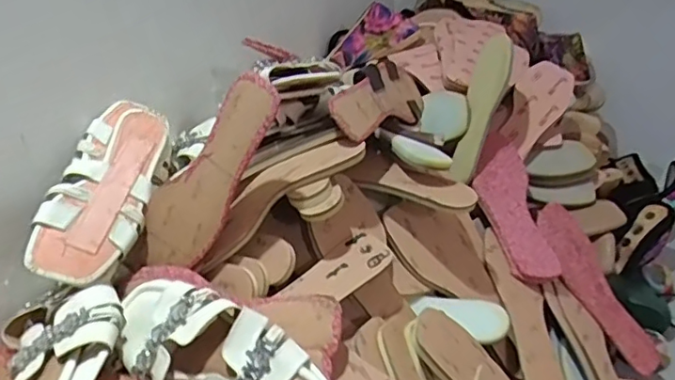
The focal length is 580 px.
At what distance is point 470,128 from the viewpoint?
0.81 meters

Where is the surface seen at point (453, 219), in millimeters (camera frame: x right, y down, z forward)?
(144, 37, 726)

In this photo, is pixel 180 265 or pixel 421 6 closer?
pixel 180 265

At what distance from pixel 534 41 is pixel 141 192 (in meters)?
0.70

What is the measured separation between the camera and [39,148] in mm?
607

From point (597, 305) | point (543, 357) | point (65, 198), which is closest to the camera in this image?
point (65, 198)

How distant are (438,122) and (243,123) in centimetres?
35.3

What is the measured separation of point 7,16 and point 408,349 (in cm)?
51.4

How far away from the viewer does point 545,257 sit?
2.370ft

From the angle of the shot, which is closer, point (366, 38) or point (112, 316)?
point (112, 316)

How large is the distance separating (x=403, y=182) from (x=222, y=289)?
0.23m

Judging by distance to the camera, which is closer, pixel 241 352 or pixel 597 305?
pixel 241 352

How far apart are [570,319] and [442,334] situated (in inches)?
8.74

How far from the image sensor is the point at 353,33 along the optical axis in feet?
3.24

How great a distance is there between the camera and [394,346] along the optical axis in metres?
0.57

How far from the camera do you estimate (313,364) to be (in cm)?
50.9

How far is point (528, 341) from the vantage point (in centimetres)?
66.1

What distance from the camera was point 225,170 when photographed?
581 millimetres

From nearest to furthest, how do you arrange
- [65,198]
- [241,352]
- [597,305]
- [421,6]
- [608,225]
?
[241,352], [65,198], [597,305], [608,225], [421,6]

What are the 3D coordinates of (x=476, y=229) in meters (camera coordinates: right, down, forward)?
(0.177, 0.051, 0.746)

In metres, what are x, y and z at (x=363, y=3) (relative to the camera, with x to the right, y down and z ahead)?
(0.052, -0.374, 1.171)

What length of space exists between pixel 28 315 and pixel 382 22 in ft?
2.20

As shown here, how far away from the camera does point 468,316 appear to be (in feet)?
2.10
